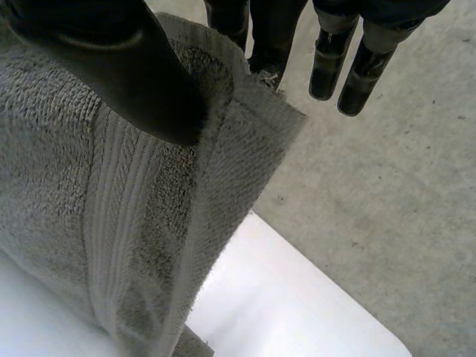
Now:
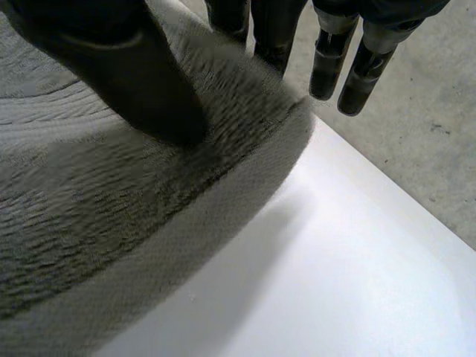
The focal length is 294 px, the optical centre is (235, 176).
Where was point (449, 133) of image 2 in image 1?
[363, 249]
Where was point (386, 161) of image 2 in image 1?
[326, 265]
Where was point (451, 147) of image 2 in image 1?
[365, 258]
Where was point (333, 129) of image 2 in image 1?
[289, 242]
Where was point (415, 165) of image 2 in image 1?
[345, 269]
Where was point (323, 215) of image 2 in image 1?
[278, 319]
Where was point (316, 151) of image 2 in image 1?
[275, 266]
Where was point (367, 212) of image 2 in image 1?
[309, 311]
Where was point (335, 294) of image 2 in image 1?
out of view
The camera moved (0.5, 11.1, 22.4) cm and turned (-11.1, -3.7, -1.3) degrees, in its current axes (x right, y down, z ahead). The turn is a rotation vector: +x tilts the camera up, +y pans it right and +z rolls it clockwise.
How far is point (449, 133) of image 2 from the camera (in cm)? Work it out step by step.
Same point in image 1: (363, 249)
Lens distortion: small
With the camera's turn undone = (363, 249) rotated by (11.1, 3.7, 1.3) degrees = (381, 195)
Disparity in x = 381 − 449 = -68 px
Pixels from centre = 381 − 235 = 146 px
Depth = (focal length × move right − pixels from centre × move ahead) / disparity = (294 × 0.5 − 146 × 22.4) / (-68) = (147 − 3270.4) / (-68) = -3123.4 / (-68) = 45.9 cm
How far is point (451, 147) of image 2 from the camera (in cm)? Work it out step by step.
Same point in image 1: (365, 258)
Lens distortion: small
With the camera's turn undone = (365, 258) rotated by (11.1, 3.7, 1.3) degrees = (382, 204)
Disparity in x = 382 − 451 = -69 px
Pixels from centre = 382 − 235 = 147 px
Depth = (focal length × move right − pixels from centre × move ahead) / disparity = (294 × 0.5 − 147 × 22.4) / (-69) = (147 − 3292.8) / (-69) = -3145.8 / (-69) = 45.6 cm
